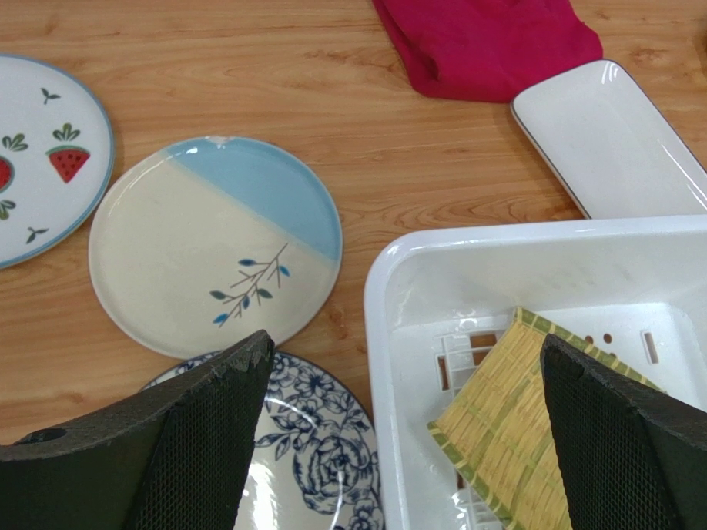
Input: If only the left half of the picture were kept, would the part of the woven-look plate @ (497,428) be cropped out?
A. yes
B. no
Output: A
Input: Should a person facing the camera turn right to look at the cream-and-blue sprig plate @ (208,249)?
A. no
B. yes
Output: B
